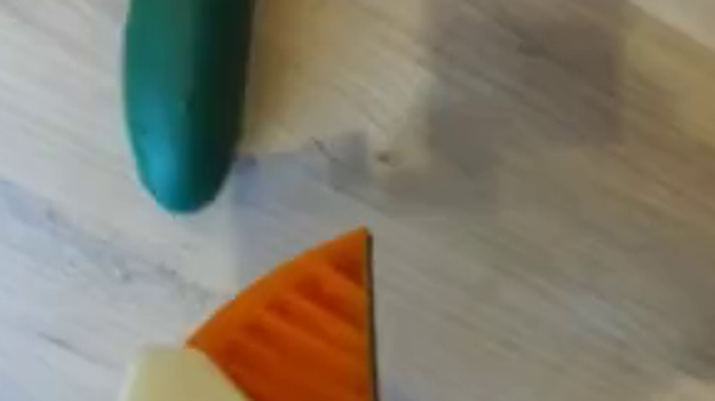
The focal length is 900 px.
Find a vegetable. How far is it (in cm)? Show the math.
Location: (186, 43)
Edge pixels: (122, 40), (253, 45)
Apparent size = sqrt((253 - 122)^2 + (45 - 40)^2) = 131 px
Real size: about 3.7 cm
Distance = focal length * real size / apparent size = 900 * 3.7 / 131 = 25.4 cm
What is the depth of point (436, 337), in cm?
30.0
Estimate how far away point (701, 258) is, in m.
0.294
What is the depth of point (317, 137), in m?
0.288
